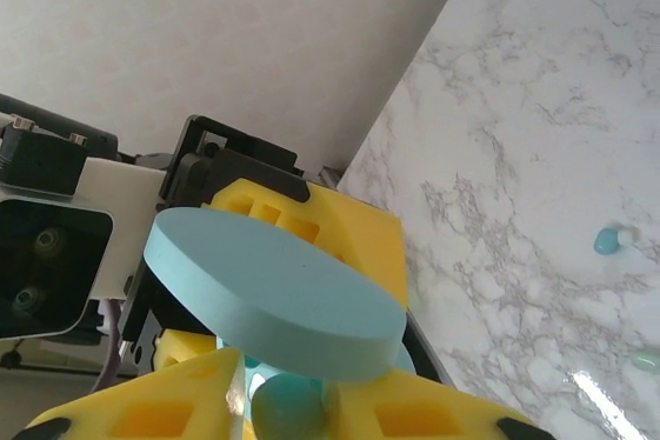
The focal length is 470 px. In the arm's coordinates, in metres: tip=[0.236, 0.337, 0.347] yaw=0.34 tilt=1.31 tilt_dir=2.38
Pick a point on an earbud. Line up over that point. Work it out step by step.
Earbud: at (286, 419)
Where the gripper would land: (285, 369)
Offset right in the picture ~ 0.007 m
Offset up in the picture ~ -0.010 m
Picture right, in the arm's axes = (cos(yaw), sin(yaw)) = (cos(0.34), sin(0.34)) = (0.943, 0.333)
Picture up, in the arm's axes = (-sin(yaw), cos(yaw)) = (-0.333, 0.943)
Move = offset right * picture right + offset up * picture up = 0.007 * (0.943, 0.333) + (-0.010) * (-0.333, 0.943) = (0.010, -0.007) m
New position = tip + move = (0.236, 0.337) + (0.010, -0.007) = (0.246, 0.330) m
Length of the move = sqrt(0.010**2 + (-0.007)**2) = 0.012 m
Lined up to begin with (within 0.02 m)? 0.012 < 0.02, so yes
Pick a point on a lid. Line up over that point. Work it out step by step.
Lid: at (273, 288)
Where the gripper would land: (285, 369)
Offset right in the picture ~ 0.021 m (as if seen from straight overhead; perspective puts the point's pixel left of the landing spot)
Offset up in the picture ~ 0.008 m
Picture right, in the arm's axes = (cos(yaw), sin(yaw)) = (cos(0.34), sin(0.34)) = (0.943, 0.333)
Picture up, in the arm's axes = (-sin(yaw), cos(yaw)) = (-0.333, 0.943)
Move = offset right * picture right + offset up * picture up = 0.021 * (0.943, 0.333) + 0.008 * (-0.333, 0.943) = (0.017, 0.015) m
New position = tip + move = (0.236, 0.337) + (0.017, 0.015) = (0.253, 0.352) m
Length of the move = sqrt(0.017**2 + 0.015**2) = 0.023 m
Lined up to begin with (within 0.02 m)? 0.023 >= 0.02, so no
